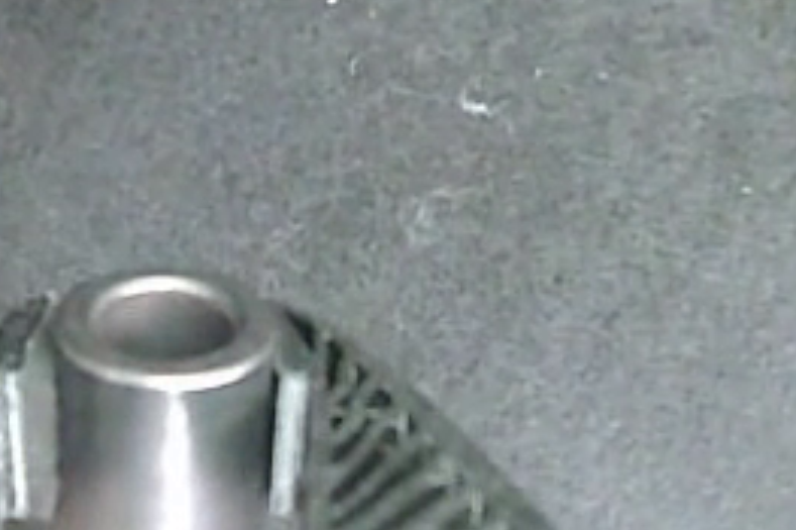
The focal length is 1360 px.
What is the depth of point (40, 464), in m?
0.124
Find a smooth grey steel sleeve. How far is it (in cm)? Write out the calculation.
Pixel: (201, 404)
Edges: (59, 490), (267, 490)
Size in the image = 267 − 59 = 208 px
Physical size ≈ 1.9 cm
Depth = focal length × physical size ÷ size in the image = 1360 × 1.9 ÷ 208 = 12.4 cm
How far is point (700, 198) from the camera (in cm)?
17.8
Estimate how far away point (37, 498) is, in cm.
12.5
